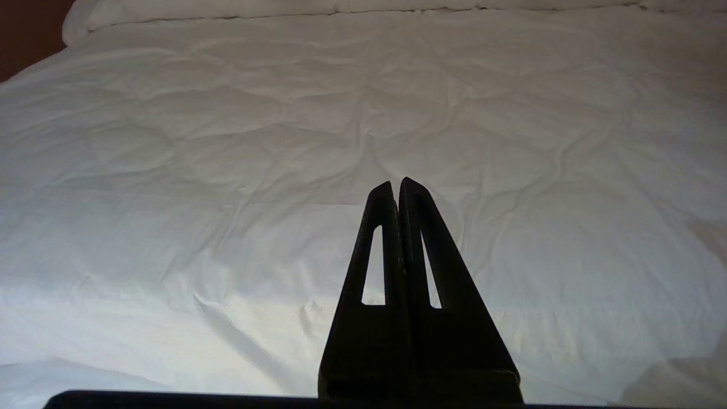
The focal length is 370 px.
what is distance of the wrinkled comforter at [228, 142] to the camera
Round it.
59 cm
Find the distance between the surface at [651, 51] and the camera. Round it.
81 cm
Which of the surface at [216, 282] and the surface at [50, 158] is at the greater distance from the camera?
The surface at [50, 158]
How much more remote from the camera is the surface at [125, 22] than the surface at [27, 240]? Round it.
54 cm
